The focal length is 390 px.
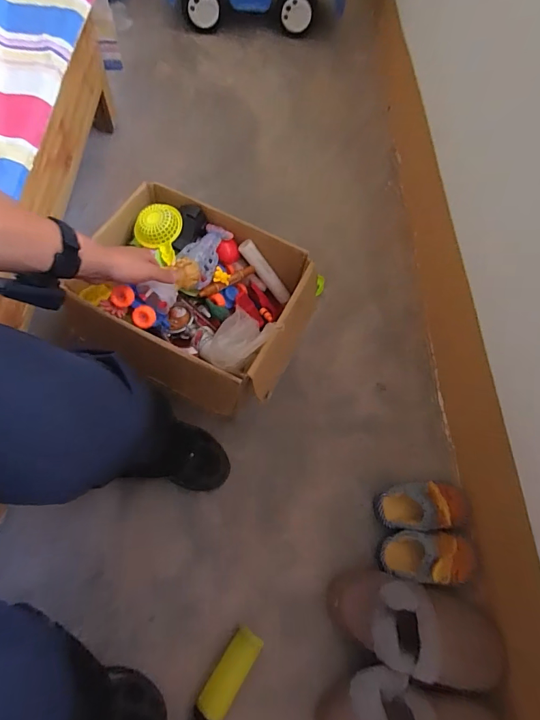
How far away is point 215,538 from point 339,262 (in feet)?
2.280

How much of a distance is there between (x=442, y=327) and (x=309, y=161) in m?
0.595

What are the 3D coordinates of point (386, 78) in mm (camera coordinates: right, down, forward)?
(359, -868, 1178)

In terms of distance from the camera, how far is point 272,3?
1.220 m

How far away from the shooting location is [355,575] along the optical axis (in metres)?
0.694

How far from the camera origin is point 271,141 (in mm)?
1105

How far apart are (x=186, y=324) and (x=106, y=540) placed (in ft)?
1.336

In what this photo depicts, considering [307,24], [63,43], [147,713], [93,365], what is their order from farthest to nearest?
[307,24] → [63,43] → [147,713] → [93,365]

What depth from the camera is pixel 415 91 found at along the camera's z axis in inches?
45.64

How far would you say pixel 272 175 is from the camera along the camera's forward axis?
1081 millimetres

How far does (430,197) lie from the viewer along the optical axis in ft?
3.516

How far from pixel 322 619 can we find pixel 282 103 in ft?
4.248

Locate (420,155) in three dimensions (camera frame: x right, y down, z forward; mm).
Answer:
(432, -591, 1118)

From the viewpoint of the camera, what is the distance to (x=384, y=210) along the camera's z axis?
42.13 inches

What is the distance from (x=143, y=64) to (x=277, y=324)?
1.188 m

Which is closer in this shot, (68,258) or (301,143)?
(68,258)

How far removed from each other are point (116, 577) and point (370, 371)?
0.622 m

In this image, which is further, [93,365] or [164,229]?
[164,229]

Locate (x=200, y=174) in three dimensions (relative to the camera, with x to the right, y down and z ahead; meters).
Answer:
(-0.191, -0.510, 1.048)

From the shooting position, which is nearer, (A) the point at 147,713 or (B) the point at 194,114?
(A) the point at 147,713

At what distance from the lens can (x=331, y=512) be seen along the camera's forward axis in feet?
2.485

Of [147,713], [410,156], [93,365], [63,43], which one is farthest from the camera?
[410,156]

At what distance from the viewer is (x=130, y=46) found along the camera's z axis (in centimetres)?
125.7
